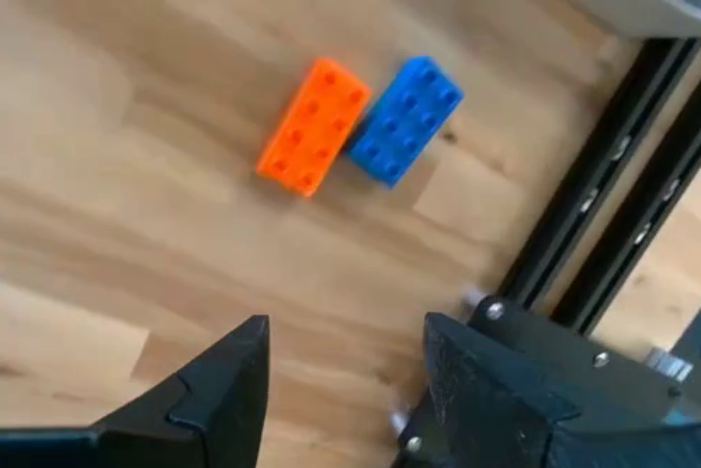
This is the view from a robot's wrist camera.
need to line the fingers up with the blue block at x=408, y=114, which way, left or right?
=> Right
What planar nudge makes the fingers point straight at the orange block at x=326, y=106 (centimeters)?
=> Left 0.2 centimeters and up 4.5 centimeters
What is the up/down distance the TCP must travel in the tool frame to align with the blue block at x=408, y=114 (centimeters)?
=> Up 4.0 centimeters
